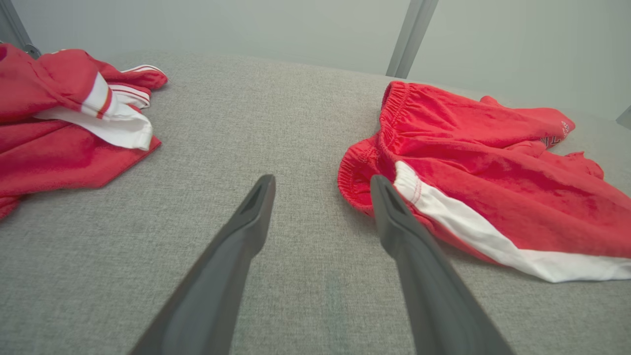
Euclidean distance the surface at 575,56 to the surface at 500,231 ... 97 centimeters
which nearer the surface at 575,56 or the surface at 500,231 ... the surface at 500,231
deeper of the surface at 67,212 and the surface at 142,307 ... the surface at 67,212
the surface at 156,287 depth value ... 13 centimeters
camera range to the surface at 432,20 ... 64 centimeters
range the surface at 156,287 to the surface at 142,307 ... 1 centimeter
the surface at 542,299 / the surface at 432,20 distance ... 70 centimeters
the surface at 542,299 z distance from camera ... 16 centimeters
